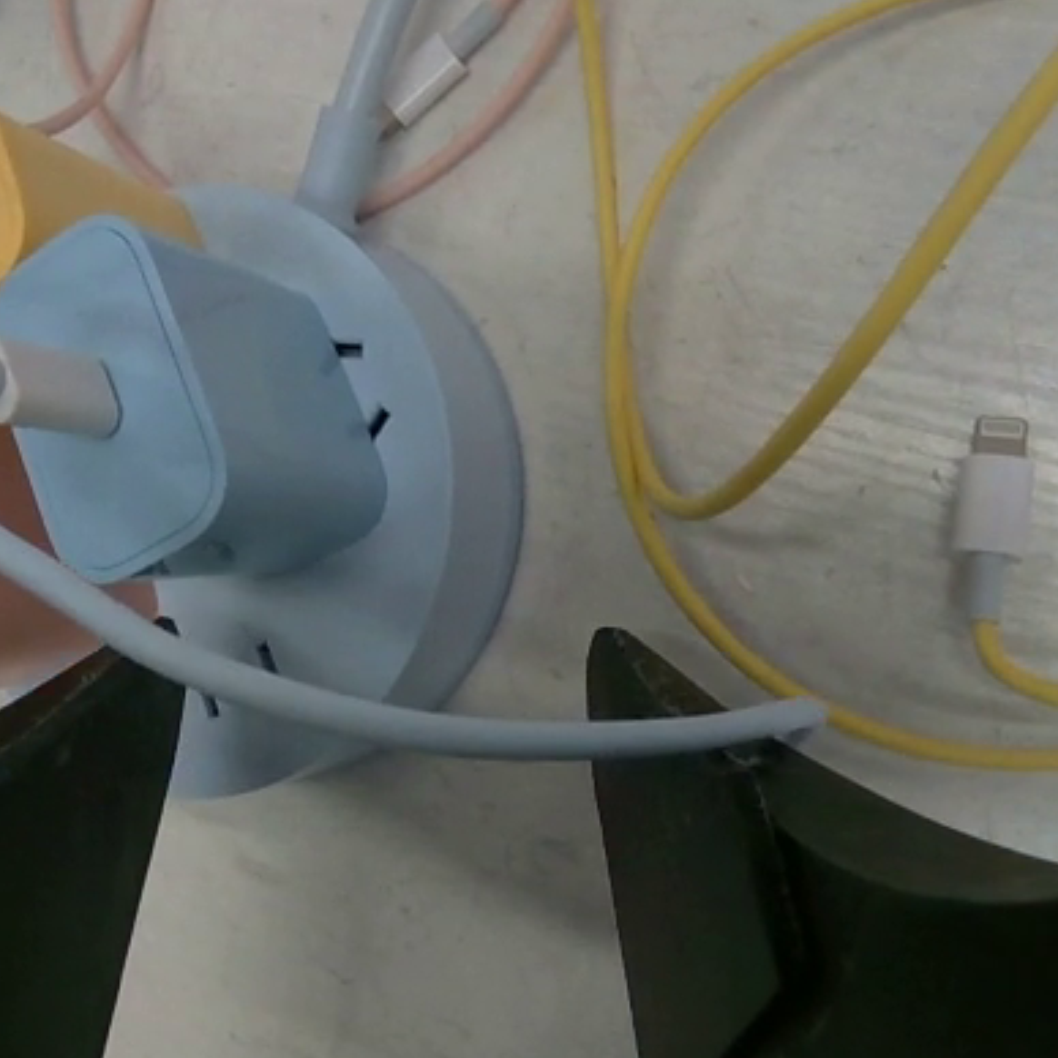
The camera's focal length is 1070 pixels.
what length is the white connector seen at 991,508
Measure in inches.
1.1 inches.
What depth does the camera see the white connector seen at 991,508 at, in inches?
5.8 inches.
